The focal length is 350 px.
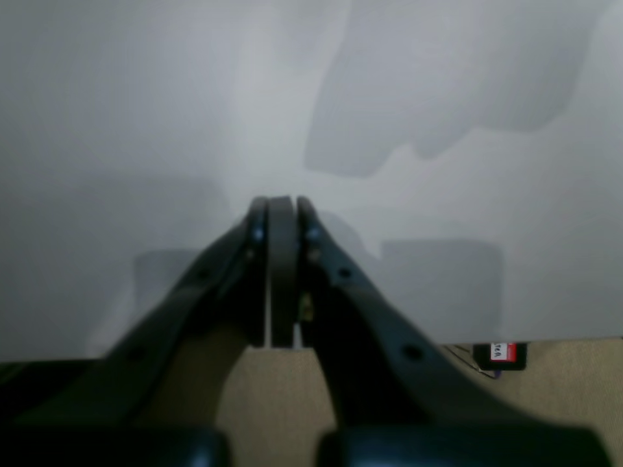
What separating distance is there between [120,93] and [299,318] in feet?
0.371

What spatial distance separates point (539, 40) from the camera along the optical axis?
0.129m

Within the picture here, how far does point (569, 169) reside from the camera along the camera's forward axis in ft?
0.456

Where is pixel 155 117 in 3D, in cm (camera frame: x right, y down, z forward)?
(-6.2, -4.6, 13.6)

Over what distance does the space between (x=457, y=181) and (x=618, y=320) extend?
3.37 inches

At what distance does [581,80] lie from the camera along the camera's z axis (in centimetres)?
13.2

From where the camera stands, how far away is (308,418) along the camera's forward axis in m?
1.015

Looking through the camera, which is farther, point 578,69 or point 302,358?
point 302,358

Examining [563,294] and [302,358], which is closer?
[563,294]

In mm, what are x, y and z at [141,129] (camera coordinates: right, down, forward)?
(-69, -42, 137)

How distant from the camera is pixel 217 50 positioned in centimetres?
13.0

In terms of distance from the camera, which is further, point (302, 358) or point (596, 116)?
point (302, 358)

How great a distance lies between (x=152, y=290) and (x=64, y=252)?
0.044 metres

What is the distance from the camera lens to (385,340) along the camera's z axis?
0.065 metres

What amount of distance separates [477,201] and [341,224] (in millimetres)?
53

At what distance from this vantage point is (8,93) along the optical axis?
0.136 m

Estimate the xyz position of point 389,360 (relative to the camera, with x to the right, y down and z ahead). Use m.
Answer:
(0.013, 0.022, 0.061)

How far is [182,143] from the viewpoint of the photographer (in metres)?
0.138

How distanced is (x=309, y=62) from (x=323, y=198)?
5.1 centimetres

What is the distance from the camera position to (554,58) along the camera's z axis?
0.130 metres

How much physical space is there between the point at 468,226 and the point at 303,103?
0.080 m
